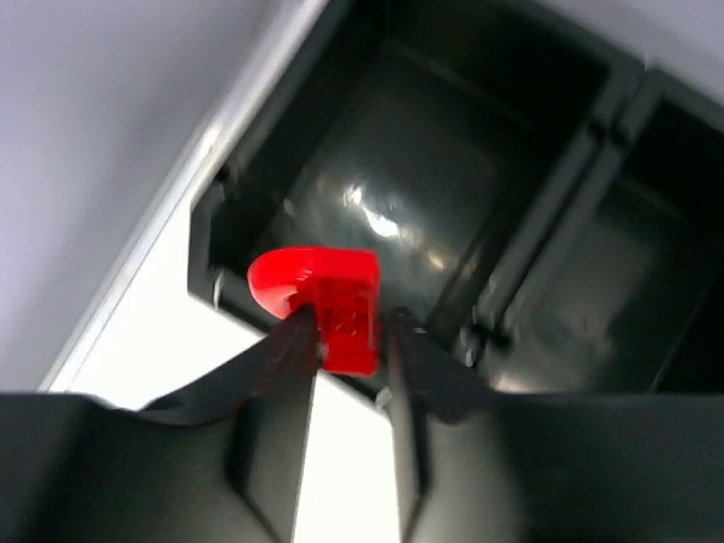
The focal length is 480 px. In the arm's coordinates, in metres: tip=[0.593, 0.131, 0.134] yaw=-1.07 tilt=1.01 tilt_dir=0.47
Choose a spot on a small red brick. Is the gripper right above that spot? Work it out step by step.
Small red brick: at (318, 288)
Spot straight below the gripper: (350, 315)
Offset right in the image ≈ -0.009 m
Offset up in the image ≈ 0.007 m
Image right, in the arm's axes = (cos(yaw), sin(yaw)) = (cos(-1.07), sin(-1.07)) = (0.480, -0.877)
Image up, in the arm's axes = (-sin(yaw), cos(yaw)) = (0.877, 0.480)
Move = offset right × image right + offset up × image up = -0.009 × (0.480, -0.877) + 0.007 × (0.877, 0.480) = (0.002, 0.011) m
Goal = tip + move = (0.593, 0.131) + (0.002, 0.011) = (0.595, 0.142) m
Distance to move = √(0.002² + 0.011²) = 0.011 m
Lined up (within 0.02 m)? 0.011 < 0.02, so yes
